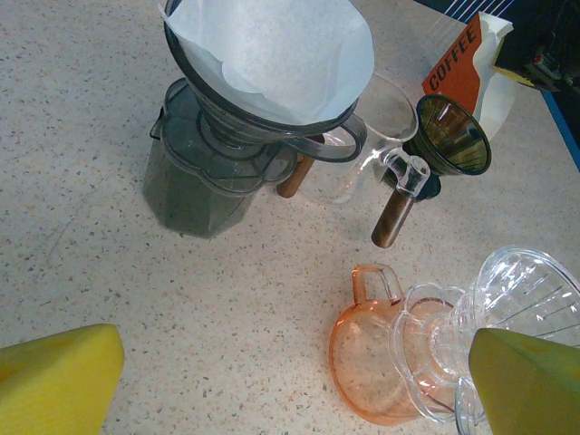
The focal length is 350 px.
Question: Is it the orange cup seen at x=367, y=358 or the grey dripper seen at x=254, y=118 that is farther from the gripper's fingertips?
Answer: orange cup

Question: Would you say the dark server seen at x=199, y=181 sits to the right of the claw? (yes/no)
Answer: no

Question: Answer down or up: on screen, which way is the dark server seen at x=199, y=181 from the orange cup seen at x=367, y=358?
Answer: up

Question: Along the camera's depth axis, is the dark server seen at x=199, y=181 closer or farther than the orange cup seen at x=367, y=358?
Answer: closer

